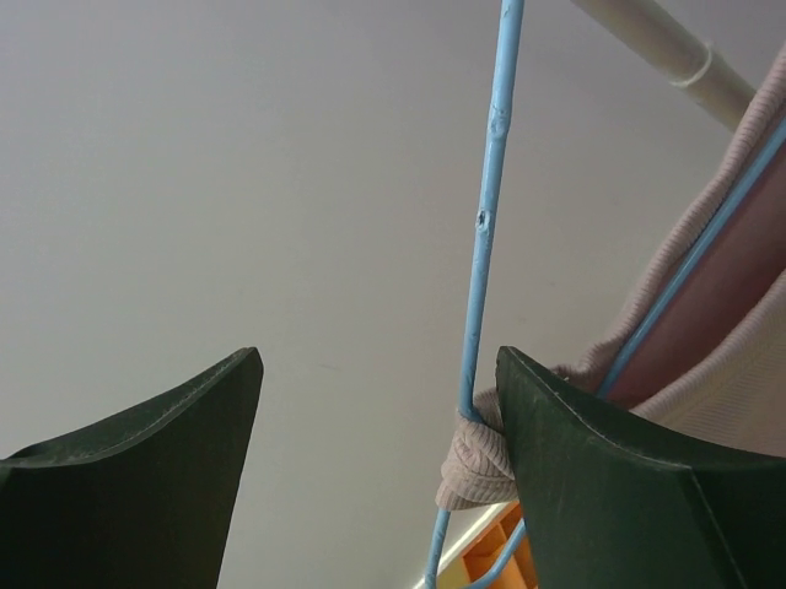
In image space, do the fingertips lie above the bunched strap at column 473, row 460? Yes.
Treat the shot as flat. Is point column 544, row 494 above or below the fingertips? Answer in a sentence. In the shot, point column 544, row 494 is below the fingertips.
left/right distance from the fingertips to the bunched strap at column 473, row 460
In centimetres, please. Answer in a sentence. The lateral offset of the bunched strap at column 473, row 460 from the gripper fingertips is 2.8 centimetres to the right.
